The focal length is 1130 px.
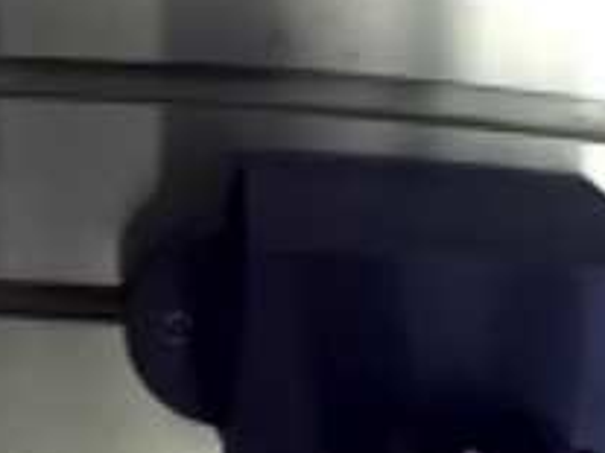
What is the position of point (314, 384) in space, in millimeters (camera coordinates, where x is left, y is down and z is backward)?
(-2, 25, -175)

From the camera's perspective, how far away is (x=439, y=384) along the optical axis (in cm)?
17.6

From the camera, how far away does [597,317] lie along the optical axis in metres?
0.17

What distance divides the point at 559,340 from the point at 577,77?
0.259 feet

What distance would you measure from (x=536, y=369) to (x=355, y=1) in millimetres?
88

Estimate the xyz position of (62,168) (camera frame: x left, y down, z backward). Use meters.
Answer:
(0.050, -0.013, -0.232)

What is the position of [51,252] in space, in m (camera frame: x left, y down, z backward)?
(0.054, 0.005, -0.238)

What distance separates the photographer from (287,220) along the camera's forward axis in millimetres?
186

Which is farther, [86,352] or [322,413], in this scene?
[86,352]

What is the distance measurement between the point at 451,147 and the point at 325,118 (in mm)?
28

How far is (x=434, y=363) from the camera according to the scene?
0.17m

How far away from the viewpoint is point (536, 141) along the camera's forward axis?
0.24m

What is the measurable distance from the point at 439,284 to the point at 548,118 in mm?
85

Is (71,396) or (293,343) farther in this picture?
(71,396)

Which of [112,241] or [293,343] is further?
[112,241]

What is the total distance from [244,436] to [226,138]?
7.7 cm

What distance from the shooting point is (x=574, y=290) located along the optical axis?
173 millimetres

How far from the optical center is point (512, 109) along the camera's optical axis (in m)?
0.24

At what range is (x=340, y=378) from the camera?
17.4 centimetres

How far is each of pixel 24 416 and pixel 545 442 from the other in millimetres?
133

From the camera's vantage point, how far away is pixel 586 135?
0.798ft
